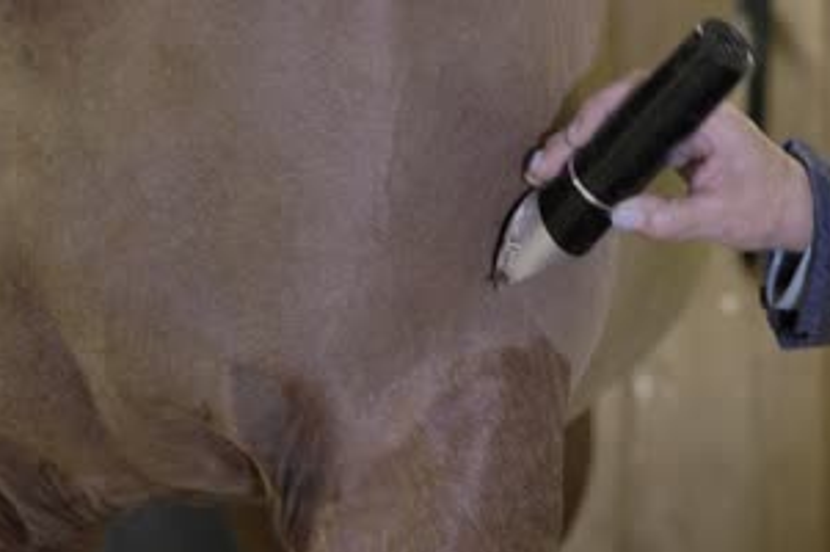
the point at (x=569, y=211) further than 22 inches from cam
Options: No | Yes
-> Yes
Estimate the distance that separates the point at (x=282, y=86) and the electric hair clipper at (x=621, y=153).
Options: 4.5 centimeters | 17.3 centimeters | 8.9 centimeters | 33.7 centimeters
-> 17.3 centimeters
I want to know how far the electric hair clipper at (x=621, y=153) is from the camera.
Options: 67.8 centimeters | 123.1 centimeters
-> 123.1 centimeters
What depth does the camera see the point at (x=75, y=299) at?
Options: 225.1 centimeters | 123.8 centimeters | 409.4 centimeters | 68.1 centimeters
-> 123.8 centimeters
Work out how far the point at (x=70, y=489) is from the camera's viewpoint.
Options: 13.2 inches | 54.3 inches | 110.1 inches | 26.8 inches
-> 54.3 inches
